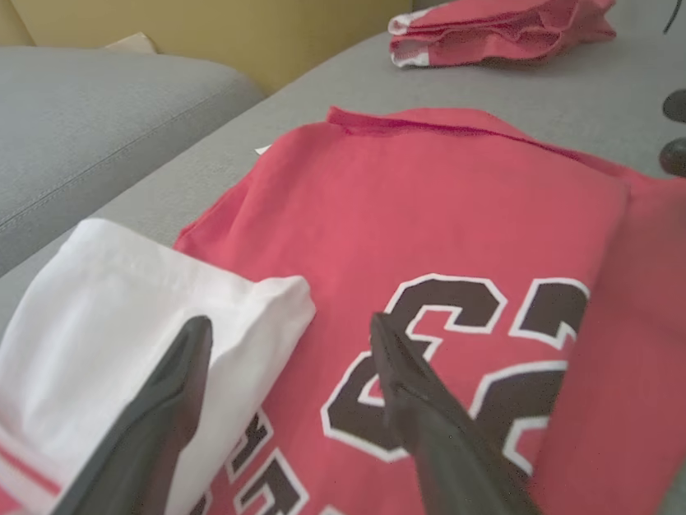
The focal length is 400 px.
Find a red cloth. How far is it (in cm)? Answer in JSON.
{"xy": [513, 25], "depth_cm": 30.7}
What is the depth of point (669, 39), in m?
0.333
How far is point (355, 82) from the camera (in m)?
0.373
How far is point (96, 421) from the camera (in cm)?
13.0
